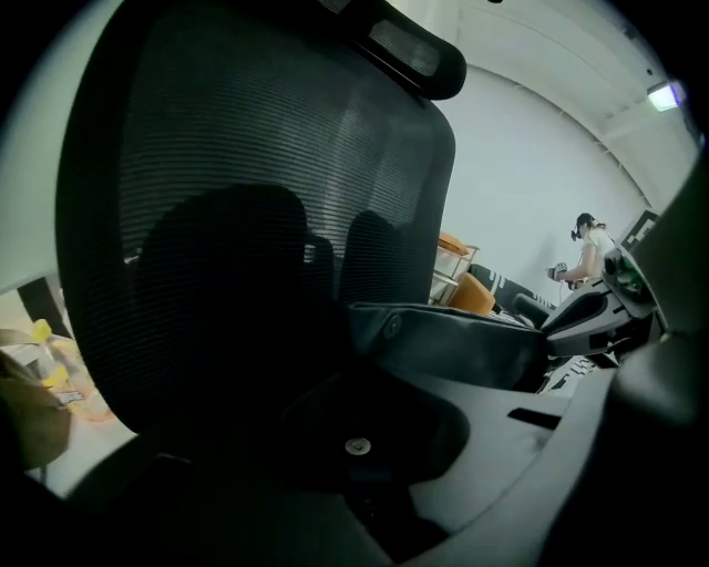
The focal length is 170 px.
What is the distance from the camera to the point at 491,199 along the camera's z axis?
133.9 cm

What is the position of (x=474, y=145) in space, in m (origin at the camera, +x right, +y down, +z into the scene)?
(1.240, -1.405, 1.199)

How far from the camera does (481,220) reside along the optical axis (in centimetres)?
144.8

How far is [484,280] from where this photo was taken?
1535 millimetres

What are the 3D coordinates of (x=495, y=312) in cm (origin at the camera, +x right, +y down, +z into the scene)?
(127.8, 27.0, 123.0)

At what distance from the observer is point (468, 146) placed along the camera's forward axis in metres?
1.23

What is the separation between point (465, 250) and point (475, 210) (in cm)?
62.1

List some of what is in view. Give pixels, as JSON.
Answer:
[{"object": "person", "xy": [587, 238]}]

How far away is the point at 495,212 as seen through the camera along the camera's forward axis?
136.1 cm

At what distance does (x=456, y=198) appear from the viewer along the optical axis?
1.47m

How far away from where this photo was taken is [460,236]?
1581 mm

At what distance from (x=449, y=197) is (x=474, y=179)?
13.34 inches

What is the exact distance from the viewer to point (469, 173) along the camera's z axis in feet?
4.36
